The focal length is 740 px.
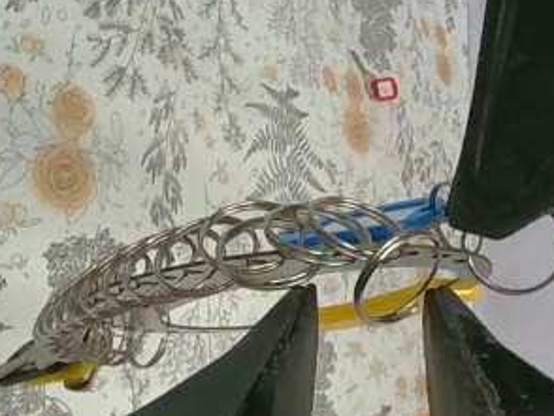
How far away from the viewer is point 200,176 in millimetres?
515

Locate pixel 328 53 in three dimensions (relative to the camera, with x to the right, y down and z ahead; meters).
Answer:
(0.047, -0.138, 0.658)

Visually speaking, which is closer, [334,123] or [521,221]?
[521,221]

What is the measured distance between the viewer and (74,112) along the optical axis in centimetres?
44.5

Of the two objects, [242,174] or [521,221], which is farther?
[242,174]

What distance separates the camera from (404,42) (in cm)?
77.0

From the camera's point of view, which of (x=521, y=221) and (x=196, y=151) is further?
(x=196, y=151)

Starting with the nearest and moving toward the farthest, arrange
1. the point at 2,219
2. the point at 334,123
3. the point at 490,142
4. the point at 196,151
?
the point at 490,142
the point at 2,219
the point at 196,151
the point at 334,123

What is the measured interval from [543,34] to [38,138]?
344 millimetres

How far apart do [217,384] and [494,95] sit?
80mm

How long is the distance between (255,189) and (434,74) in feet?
1.150

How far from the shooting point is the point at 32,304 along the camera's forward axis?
1.339ft

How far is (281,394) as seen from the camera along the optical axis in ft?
0.311

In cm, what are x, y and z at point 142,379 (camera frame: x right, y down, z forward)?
(-7.9, 10.2, 45.3)

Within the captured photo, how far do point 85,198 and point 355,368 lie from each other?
0.285 m

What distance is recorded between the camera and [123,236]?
459 millimetres

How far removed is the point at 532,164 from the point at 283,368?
2.72 inches

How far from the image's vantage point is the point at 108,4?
476 mm

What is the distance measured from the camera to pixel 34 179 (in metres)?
0.420

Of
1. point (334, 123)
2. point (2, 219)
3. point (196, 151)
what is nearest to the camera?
point (2, 219)

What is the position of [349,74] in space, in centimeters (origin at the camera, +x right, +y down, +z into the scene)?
(6.8, -12.4, 68.1)

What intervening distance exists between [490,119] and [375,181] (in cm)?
54.7

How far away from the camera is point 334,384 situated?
59.4cm
